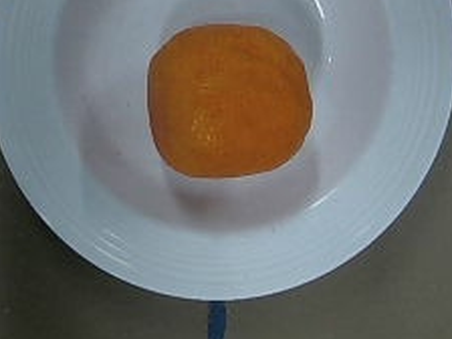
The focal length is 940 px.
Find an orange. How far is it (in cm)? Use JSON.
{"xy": [229, 101], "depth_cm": 40.3}
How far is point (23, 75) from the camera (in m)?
0.431
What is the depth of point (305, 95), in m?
0.417
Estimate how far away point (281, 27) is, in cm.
46.9
